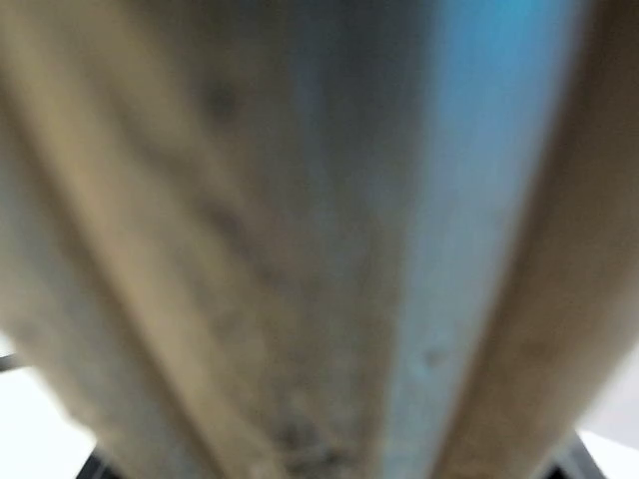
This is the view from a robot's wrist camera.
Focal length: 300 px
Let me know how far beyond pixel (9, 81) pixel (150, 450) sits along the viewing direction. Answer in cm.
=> 4.1
